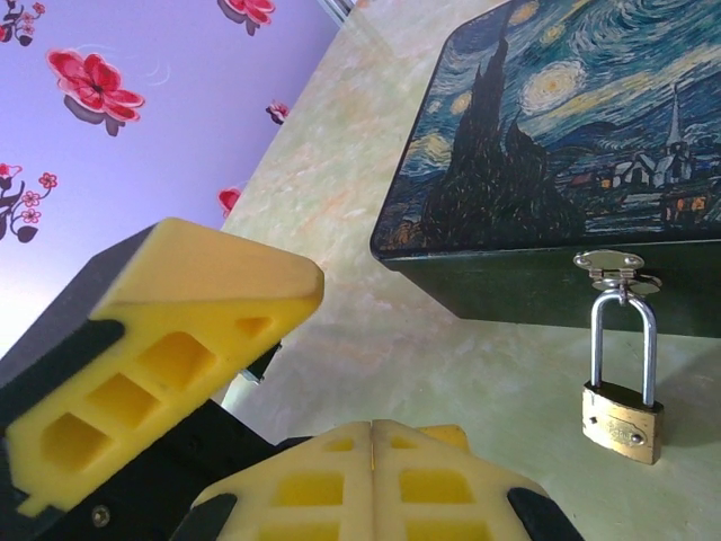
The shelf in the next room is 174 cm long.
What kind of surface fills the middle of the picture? A pale green, marble-patterned surface
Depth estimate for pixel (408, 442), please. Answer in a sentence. Pixel (408, 442) is at a depth of 8.0 centimeters.
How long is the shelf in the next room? 174 cm
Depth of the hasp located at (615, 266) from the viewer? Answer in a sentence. The z-distance from the camera to the hasp located at (615, 266) is 15.6 centimeters.
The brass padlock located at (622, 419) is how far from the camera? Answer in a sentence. The brass padlock located at (622, 419) is at a depth of 17.9 centimeters.
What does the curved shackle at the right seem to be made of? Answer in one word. Metal
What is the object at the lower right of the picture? A padlock
